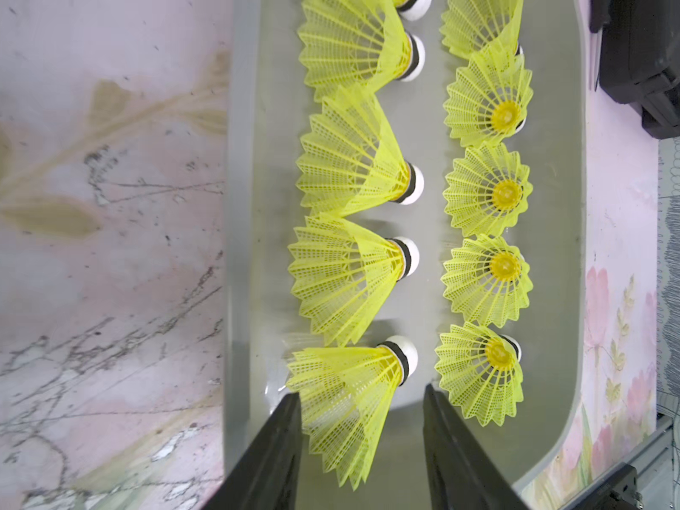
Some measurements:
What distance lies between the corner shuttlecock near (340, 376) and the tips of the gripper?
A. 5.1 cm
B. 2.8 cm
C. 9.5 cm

A

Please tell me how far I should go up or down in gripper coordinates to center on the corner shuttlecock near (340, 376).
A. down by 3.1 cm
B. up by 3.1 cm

A

